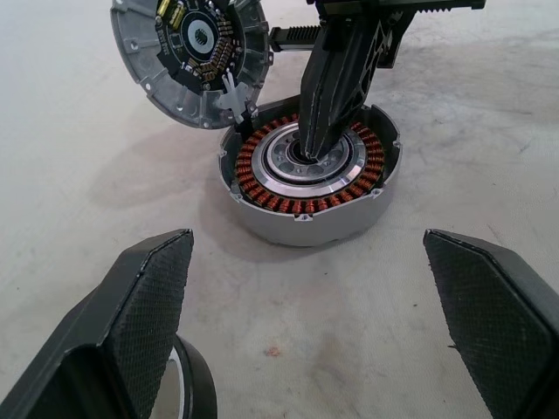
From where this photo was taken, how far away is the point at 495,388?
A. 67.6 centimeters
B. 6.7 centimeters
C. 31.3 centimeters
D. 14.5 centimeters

B. 6.7 centimeters

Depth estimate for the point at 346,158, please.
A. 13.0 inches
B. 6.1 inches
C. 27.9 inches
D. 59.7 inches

B. 6.1 inches

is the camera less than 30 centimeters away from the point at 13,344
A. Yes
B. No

A. Yes

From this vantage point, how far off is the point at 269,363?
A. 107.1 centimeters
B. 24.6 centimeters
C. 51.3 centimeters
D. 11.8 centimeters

D. 11.8 centimeters

